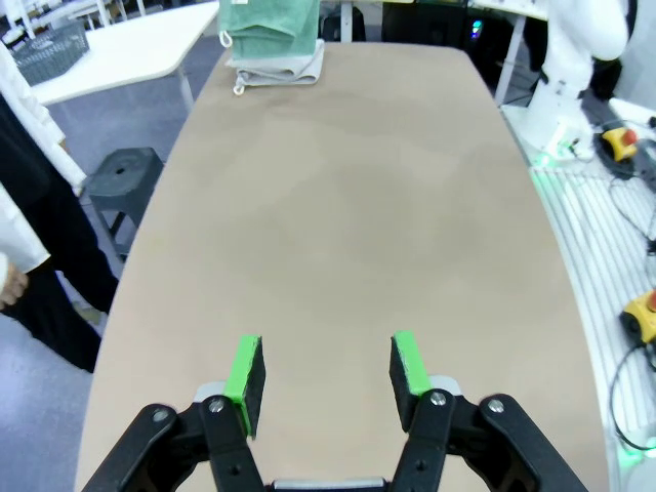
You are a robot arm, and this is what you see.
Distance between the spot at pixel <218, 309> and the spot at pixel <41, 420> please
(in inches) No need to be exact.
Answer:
Close to 56 inches.
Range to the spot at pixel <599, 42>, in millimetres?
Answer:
Its depth is about 483 millimetres.
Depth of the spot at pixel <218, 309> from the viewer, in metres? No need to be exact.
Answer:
0.42 metres or so.
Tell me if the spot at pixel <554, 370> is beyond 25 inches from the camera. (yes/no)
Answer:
no
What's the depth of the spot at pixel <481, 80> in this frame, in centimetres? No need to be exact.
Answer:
About 71 centimetres.
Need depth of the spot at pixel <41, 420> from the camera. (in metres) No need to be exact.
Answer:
1.10 metres from the camera.
